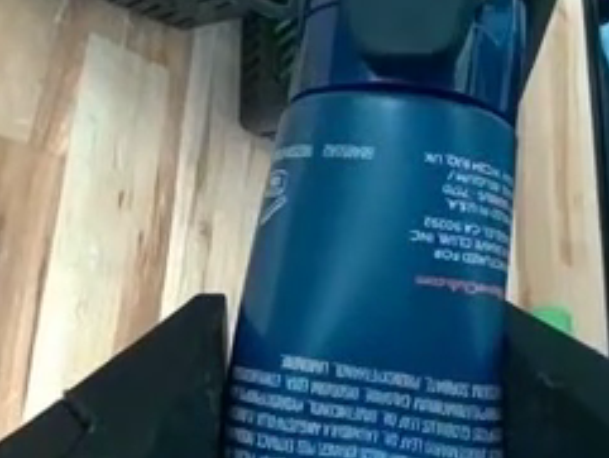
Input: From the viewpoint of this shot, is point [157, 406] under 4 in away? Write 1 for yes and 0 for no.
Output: 1
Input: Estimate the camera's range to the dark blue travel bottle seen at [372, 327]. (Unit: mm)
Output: About 89 mm
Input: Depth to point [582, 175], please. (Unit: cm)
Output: About 52.5 cm
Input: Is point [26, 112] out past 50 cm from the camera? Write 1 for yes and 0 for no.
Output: 0
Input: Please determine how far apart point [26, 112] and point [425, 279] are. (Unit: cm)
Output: About 21.0 cm
